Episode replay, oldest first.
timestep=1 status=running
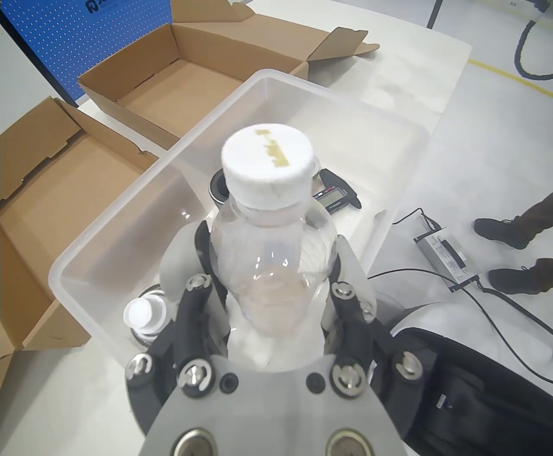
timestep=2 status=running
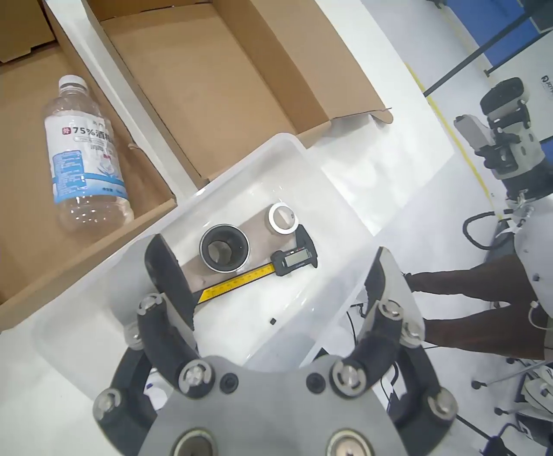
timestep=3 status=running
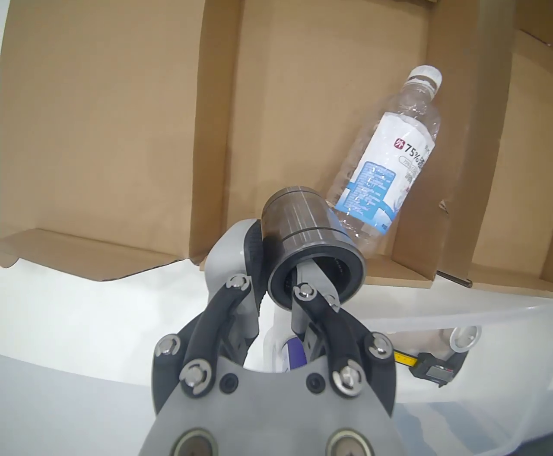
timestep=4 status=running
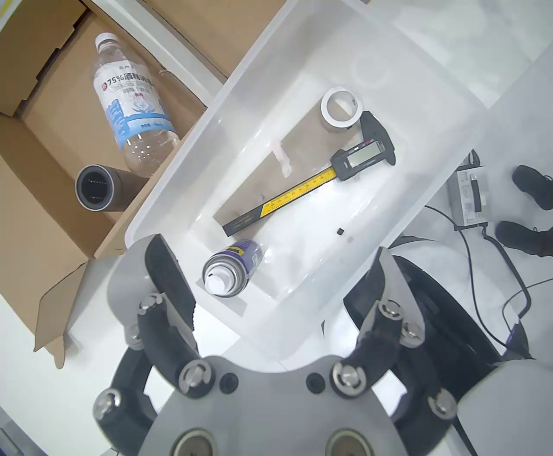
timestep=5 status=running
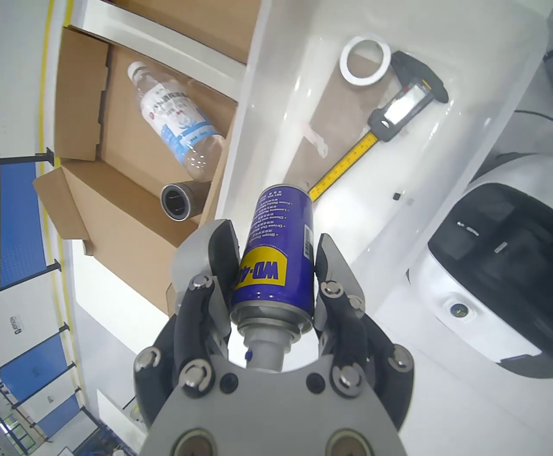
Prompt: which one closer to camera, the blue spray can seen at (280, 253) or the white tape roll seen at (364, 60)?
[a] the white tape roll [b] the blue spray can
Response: b

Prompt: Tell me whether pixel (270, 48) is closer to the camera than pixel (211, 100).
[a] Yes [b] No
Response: a

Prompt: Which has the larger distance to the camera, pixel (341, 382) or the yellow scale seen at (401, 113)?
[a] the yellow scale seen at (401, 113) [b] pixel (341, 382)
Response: a

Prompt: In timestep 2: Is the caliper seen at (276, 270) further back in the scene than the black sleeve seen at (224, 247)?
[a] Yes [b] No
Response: a

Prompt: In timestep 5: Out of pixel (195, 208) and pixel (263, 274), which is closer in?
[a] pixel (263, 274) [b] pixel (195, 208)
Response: a

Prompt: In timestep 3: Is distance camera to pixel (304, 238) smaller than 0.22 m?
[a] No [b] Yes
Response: b

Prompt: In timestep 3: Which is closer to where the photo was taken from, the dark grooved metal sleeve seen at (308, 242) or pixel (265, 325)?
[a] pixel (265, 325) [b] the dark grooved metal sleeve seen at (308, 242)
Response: b

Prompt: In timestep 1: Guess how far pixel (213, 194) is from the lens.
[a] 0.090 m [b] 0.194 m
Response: b

